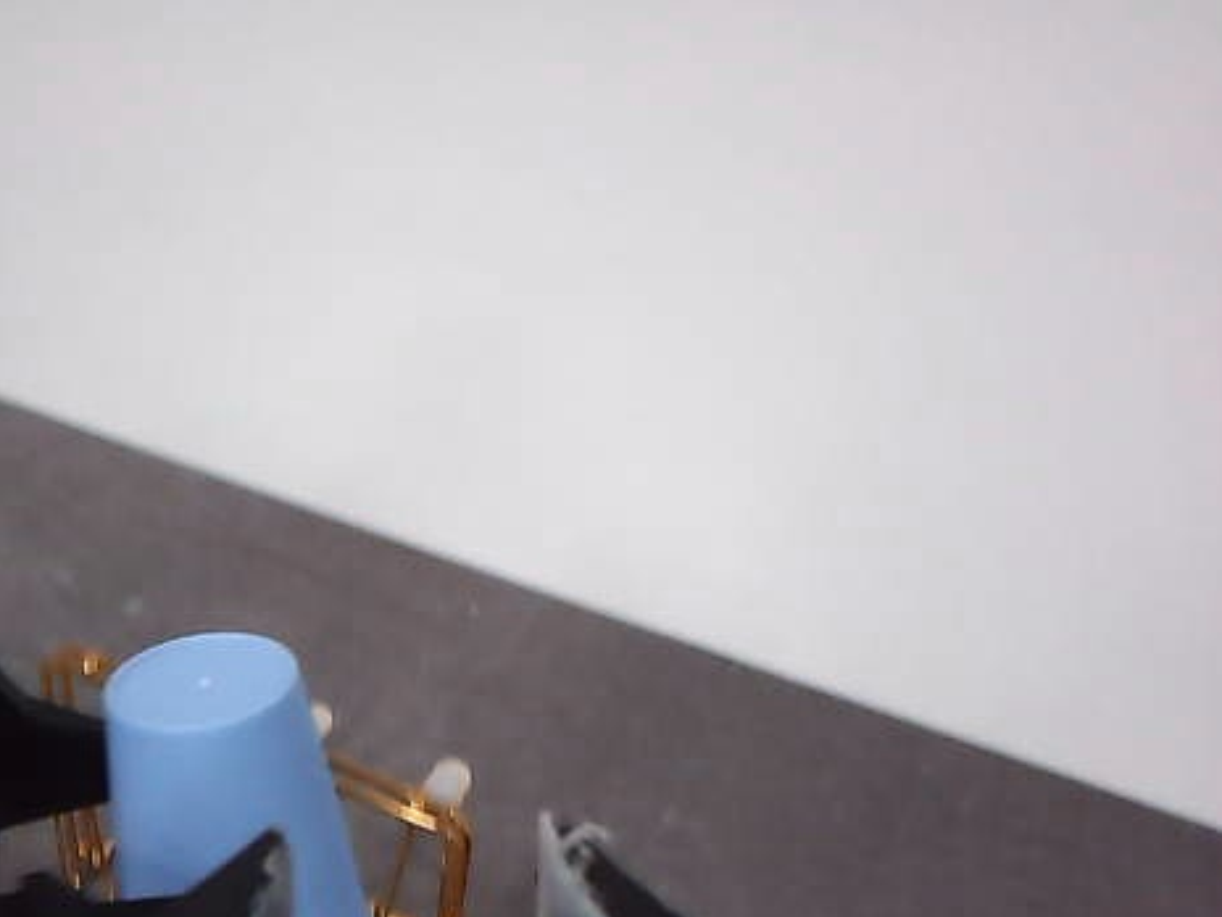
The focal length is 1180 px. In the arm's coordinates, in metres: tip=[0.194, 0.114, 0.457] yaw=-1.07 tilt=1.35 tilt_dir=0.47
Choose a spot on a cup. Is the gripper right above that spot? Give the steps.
Cup: pixel (214, 749)
Going straight down, the gripper lands: below the image
Error right in the image ~ -0.045 m
Error up in the image ~ 0.151 m
Image right, in the arm's axes = (cos(yaw), sin(yaw)) = (cos(-1.07), sin(-1.07)) = (0.480, -0.877)
Image up, in the arm's axes = (-sin(yaw), cos(yaw)) = (0.877, 0.480)
Move = error right * image right + error up * image up = -0.045 * (0.480, -0.877) + 0.151 * (0.877, 0.480) = (0.111, 0.112) m
New position = tip + move = (0.194, 0.114) + (0.111, 0.112) = (0.305, 0.226) m
Length of the move = sqrt(0.111**2 + 0.112**2) = 0.158 m
Lined up (within 0.02 m)? 0.158 >= 0.02, so no
